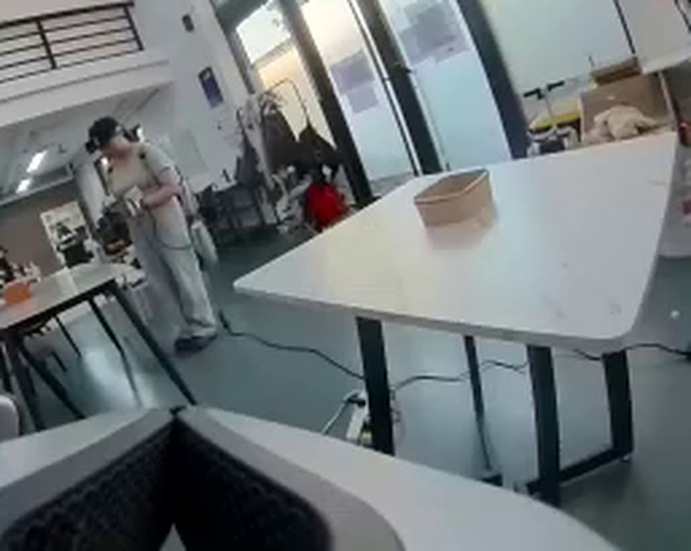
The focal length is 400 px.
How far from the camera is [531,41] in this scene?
8.913 ft

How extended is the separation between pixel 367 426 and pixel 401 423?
123 mm

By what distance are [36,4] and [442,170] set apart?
492.9cm

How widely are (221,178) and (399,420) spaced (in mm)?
4001

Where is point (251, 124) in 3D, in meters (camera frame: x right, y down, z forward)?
(-0.908, -1.561, 3.980)

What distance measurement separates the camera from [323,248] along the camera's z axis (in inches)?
35.42

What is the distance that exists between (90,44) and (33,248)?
4168 mm

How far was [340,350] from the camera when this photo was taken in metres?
1.97

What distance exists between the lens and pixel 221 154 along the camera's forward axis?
4.51m

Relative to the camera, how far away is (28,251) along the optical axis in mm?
5788

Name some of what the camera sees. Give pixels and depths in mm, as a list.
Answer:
- container (453, 197): 760 mm

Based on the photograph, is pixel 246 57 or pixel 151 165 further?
pixel 246 57

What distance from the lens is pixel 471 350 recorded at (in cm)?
124.4

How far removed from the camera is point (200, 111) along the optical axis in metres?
4.38

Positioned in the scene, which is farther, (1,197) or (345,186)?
(1,197)

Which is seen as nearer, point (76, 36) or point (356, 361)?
point (356, 361)

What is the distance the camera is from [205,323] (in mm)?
2320

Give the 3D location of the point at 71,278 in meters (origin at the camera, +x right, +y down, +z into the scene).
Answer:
(-1.391, 0.051, 1.782)
